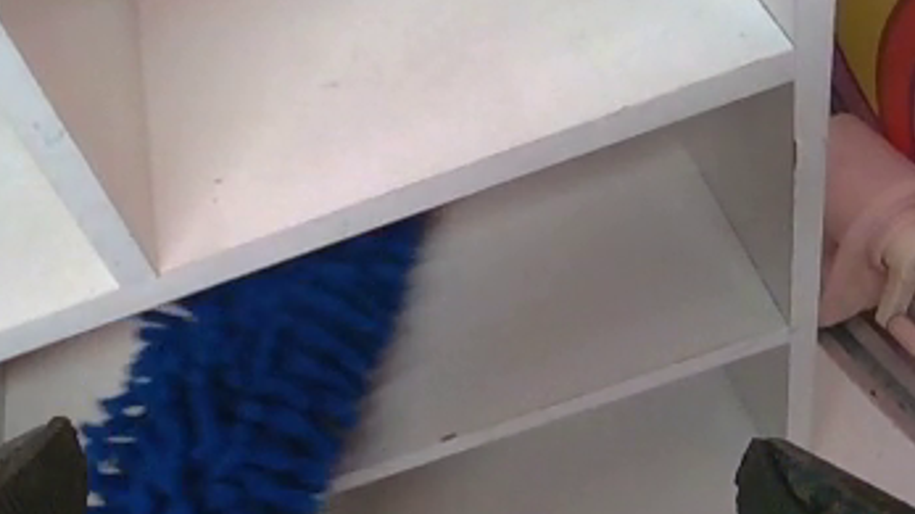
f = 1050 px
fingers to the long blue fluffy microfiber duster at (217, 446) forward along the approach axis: 0.109 meters
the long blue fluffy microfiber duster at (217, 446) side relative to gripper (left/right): left
